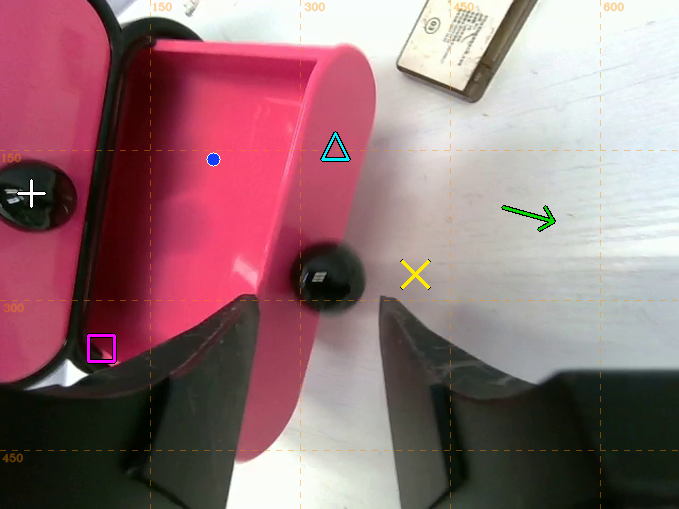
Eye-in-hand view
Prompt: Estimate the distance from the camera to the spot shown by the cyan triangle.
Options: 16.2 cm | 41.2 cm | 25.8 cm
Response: 16.2 cm

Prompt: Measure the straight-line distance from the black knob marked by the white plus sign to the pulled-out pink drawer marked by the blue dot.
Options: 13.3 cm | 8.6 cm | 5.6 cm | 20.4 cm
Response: 8.6 cm

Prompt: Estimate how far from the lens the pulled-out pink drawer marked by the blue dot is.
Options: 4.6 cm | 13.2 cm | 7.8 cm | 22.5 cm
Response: 22.5 cm

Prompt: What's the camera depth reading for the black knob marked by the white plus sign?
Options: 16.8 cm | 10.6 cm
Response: 16.8 cm

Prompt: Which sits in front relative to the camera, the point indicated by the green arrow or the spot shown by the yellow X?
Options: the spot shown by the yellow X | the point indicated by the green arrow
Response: the point indicated by the green arrow

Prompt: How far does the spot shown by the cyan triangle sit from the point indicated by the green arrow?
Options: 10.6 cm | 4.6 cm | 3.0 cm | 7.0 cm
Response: 10.6 cm

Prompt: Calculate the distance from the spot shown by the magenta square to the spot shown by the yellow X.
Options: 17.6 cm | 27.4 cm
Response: 17.6 cm

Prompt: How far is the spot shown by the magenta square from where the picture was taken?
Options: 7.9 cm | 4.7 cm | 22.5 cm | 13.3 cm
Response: 22.5 cm

